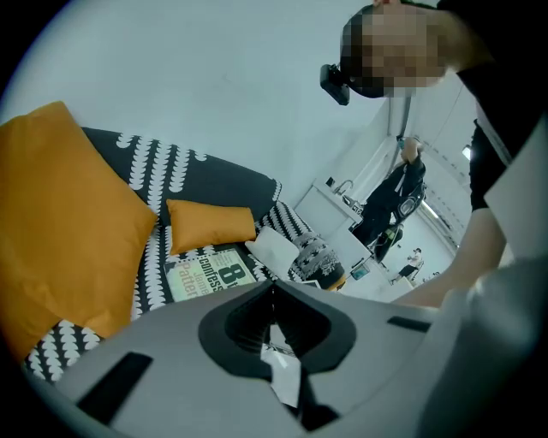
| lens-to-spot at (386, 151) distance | 83.0 inches |
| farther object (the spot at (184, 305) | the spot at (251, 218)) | the spot at (251, 218) |
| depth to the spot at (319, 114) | 24.1 inches |
